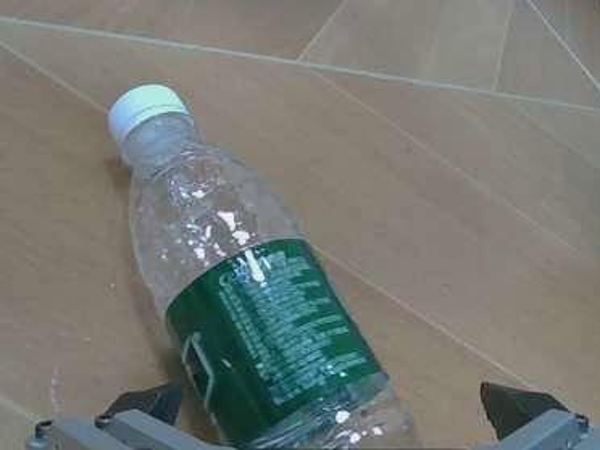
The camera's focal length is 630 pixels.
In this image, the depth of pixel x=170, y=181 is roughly 22.2 cm.
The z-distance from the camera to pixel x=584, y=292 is 39.8 cm.
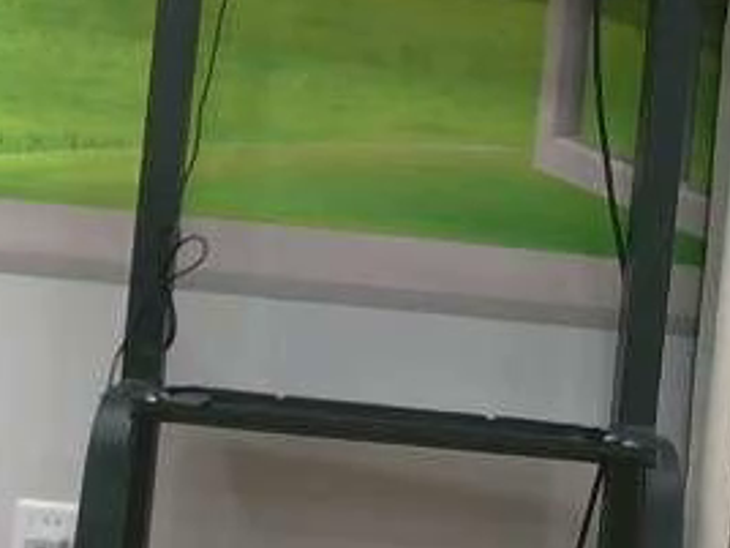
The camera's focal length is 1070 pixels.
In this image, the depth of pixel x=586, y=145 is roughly 123.9 cm.
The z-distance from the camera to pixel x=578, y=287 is 123.3 cm.
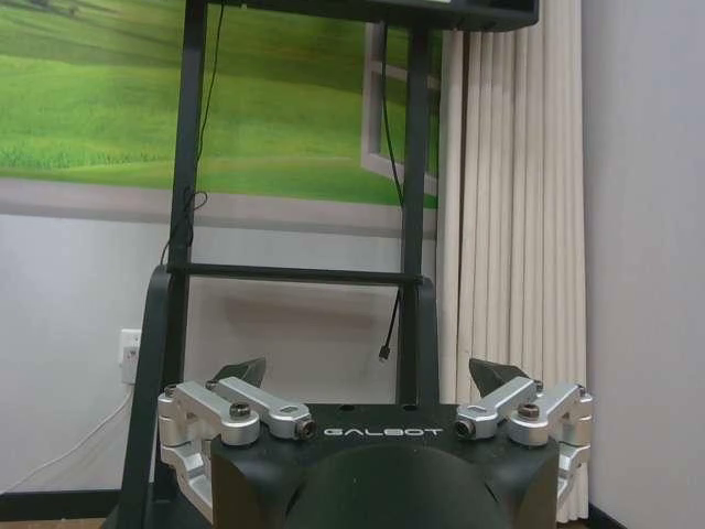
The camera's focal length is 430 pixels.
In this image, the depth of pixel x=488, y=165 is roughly 101.2 cm.
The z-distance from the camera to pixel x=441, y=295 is 101.4 cm.
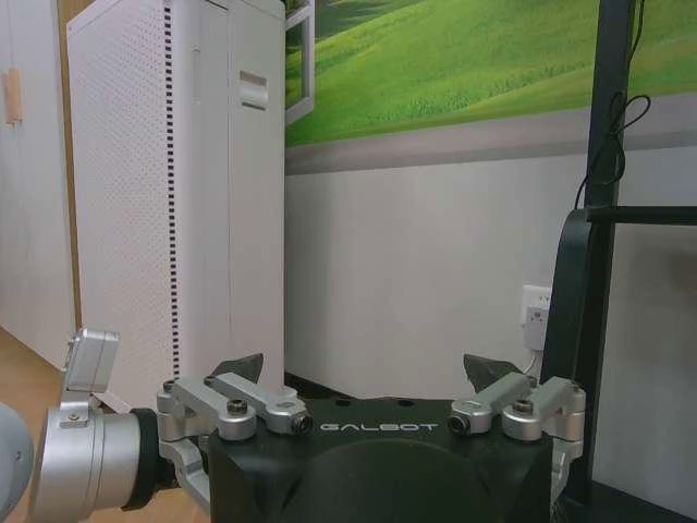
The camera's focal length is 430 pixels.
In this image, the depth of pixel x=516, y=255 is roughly 86.3 cm.
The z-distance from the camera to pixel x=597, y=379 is 67.9 cm.
